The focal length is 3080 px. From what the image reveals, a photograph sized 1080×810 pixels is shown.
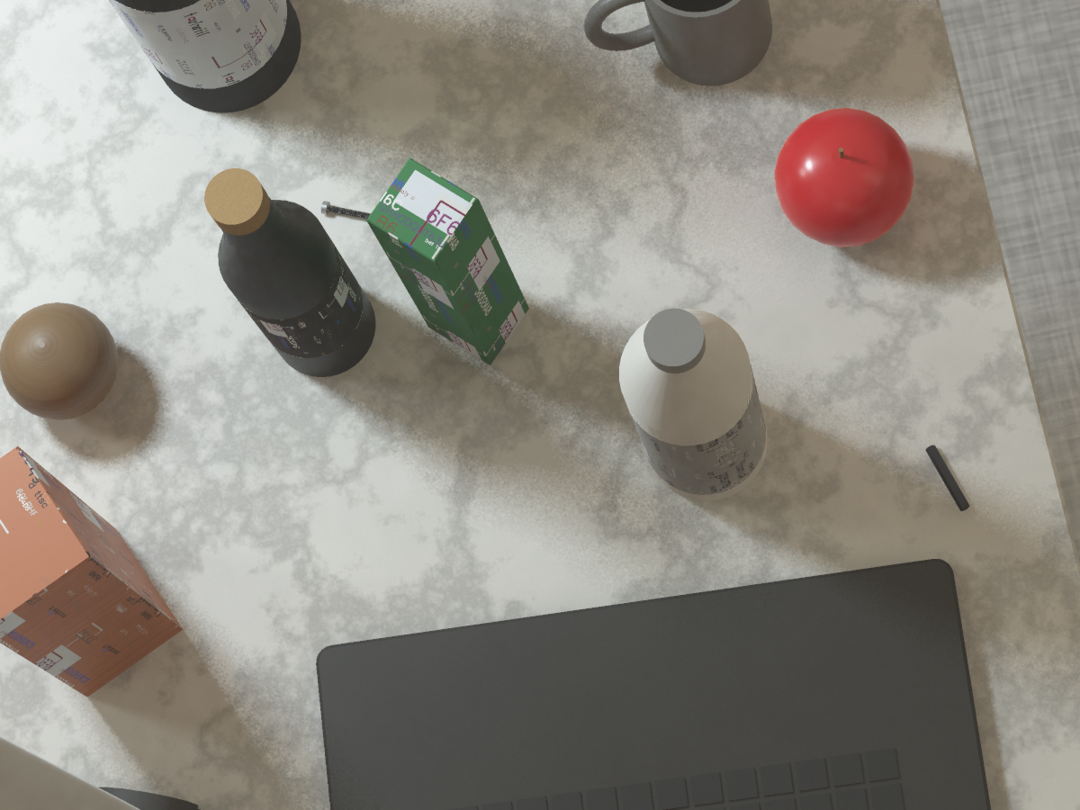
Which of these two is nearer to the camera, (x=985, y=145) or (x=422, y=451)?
(x=422, y=451)

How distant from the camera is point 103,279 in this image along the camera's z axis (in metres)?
1.80

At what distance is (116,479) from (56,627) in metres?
0.17

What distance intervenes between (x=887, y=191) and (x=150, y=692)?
49.6 centimetres

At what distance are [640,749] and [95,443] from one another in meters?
0.36

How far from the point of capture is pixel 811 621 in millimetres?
1678

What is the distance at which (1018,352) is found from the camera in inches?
67.48

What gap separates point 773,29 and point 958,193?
147 mm

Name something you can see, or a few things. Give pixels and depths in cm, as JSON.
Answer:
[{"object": "ball", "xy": [58, 361], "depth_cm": 171.9}, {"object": "box", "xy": [449, 260], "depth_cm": 158.6}]

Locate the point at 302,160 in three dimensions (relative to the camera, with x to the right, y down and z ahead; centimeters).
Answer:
(-13.8, -14.3, 180.0)

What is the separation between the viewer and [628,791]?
5.465 feet

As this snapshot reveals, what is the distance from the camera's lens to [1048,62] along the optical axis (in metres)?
2.69

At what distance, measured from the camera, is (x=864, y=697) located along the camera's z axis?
1.66 metres

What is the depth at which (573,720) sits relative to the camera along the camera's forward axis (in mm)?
1681

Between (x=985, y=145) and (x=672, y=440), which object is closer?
(x=672, y=440)

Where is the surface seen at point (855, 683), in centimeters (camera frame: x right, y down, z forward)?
(17.0, 15.0, 166.6)

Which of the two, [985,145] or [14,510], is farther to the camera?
[985,145]

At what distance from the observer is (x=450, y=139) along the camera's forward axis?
179.2 centimetres
